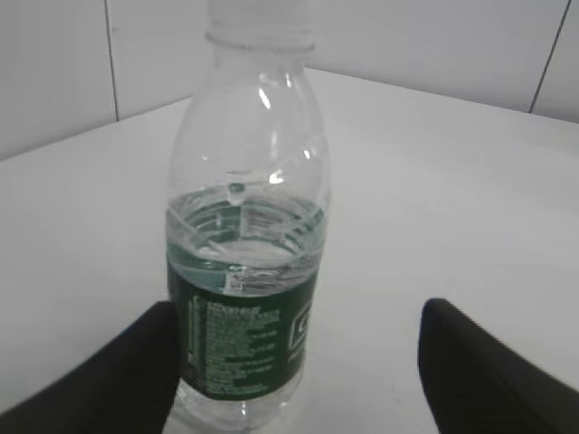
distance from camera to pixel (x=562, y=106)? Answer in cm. 65.0 cm
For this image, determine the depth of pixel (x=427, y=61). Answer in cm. 69.8 cm
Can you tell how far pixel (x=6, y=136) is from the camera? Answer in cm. 39.9 cm
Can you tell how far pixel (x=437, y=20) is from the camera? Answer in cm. 67.0 cm
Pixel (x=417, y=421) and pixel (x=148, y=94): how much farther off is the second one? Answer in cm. 32.2 cm
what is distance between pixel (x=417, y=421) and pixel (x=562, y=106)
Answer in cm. 61.0 cm
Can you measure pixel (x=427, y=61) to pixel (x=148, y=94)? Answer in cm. 42.8 cm
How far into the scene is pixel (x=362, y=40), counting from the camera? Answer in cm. 72.6 cm
